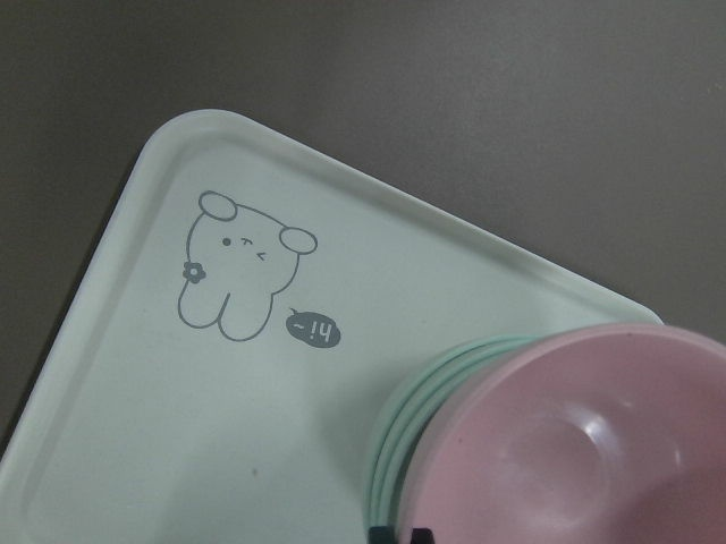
pixel [81, 53] depth (cm):
23.7
depth to the green bowls at pixel [397, 442] (cm):
23.5
depth to pixel [531, 117] (cm):
29.6
camera range to the pink bowl at pixel [591, 442] (cm):
22.3
depth of pixel [656, 300] (cm):
31.7
farther item, pixel [371, 100] vs pixel [685, 239]:
pixel [685, 239]
